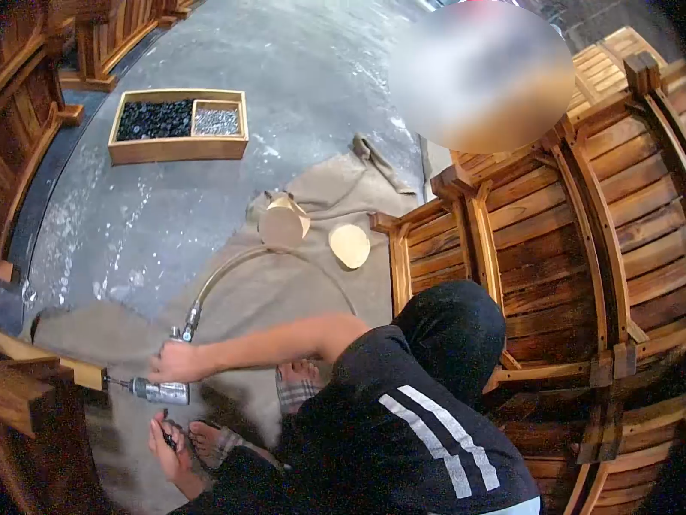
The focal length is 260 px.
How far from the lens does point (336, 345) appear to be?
13.17 inches

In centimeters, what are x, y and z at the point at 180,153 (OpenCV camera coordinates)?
(-39.5, -25.3, 51.9)

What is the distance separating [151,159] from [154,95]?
0.202 metres

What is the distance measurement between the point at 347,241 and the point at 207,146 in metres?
0.445

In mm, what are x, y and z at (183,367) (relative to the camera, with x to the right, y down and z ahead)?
(-279, 198, 373)

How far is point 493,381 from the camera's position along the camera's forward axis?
44.0 centimetres

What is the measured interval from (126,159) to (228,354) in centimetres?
52.0

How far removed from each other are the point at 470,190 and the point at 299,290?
1.604ft

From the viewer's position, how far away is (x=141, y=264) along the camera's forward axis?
44.6 cm

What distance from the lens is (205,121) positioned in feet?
1.825

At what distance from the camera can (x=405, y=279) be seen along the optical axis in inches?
31.44

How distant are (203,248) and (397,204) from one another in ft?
2.171

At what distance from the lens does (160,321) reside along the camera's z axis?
1.441 ft

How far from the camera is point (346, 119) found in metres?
0.936

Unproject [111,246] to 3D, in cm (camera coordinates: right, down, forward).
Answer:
(-50.0, -2.0, 40.5)

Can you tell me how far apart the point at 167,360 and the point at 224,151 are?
0.500 metres

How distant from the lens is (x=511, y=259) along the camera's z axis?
1.709ft

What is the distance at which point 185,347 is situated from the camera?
1.240ft
